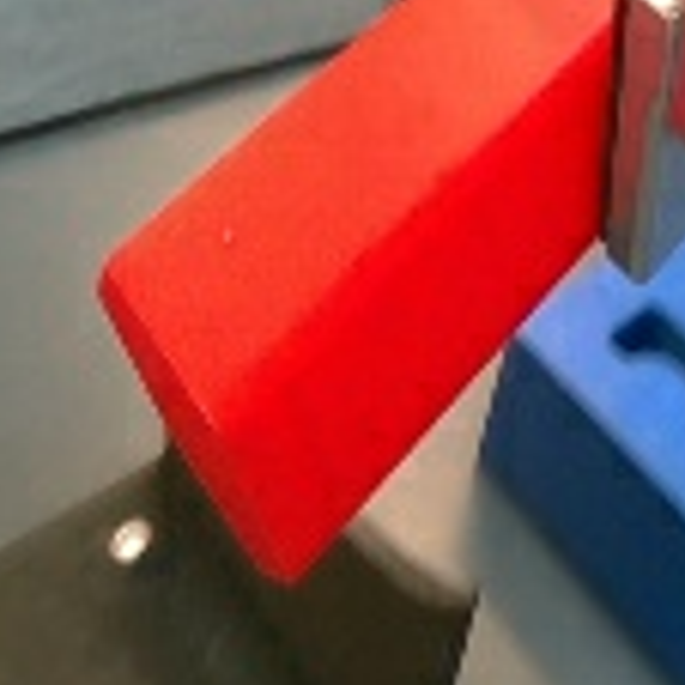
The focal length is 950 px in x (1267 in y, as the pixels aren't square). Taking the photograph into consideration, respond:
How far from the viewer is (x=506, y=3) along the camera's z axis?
0.130 m

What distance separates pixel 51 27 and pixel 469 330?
0.336 metres

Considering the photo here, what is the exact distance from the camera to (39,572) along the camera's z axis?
0.949 ft

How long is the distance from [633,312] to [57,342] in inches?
8.04

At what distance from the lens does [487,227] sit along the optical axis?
126 millimetres

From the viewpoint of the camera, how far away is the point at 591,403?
0.298 m

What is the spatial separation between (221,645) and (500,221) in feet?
0.593

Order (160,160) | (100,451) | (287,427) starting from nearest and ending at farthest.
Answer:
(287,427), (100,451), (160,160)

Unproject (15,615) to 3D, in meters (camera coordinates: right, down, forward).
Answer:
(-0.088, 0.056, 0.281)

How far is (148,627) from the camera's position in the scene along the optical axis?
0.283 meters

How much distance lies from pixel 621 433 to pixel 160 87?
25.5 centimetres

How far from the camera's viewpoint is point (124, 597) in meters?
0.288

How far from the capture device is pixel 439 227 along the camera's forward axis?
0.120 metres

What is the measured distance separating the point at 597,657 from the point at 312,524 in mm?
204

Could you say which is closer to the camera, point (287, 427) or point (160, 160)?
point (287, 427)

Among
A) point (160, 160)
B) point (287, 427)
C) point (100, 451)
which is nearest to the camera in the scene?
point (287, 427)

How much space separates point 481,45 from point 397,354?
0.034m

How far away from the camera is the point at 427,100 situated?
0.409ft

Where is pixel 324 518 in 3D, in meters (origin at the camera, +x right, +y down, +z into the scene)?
(-0.002, 0.018, 0.130)

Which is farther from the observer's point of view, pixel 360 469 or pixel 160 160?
pixel 160 160

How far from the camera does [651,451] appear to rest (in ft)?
0.949

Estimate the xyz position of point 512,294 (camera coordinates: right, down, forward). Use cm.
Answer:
(2.5, -0.5, 13.7)
